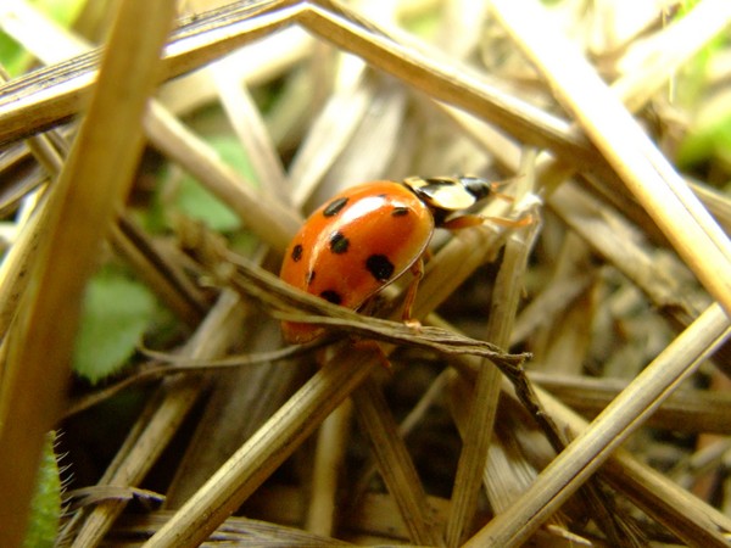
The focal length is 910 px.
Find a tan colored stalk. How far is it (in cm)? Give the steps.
Position in the image: (490, 380)
Endpoints: (453, 544), (534, 157)
Apparent size = sqrt((534 - 453)**2 + (544 - 157)**2) = 395 px
Actual size ~ 1.2 cm
Distance from the camera = focal length * actual size / apparent size = 910 * 1.2 / 395 = 2.8 cm
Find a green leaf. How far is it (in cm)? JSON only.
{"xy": [111, 324], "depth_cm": 3.0}
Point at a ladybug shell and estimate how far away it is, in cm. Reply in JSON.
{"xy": [356, 247], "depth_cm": 2.9}
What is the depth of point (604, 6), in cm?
3.4
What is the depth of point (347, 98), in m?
0.04
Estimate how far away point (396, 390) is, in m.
0.03
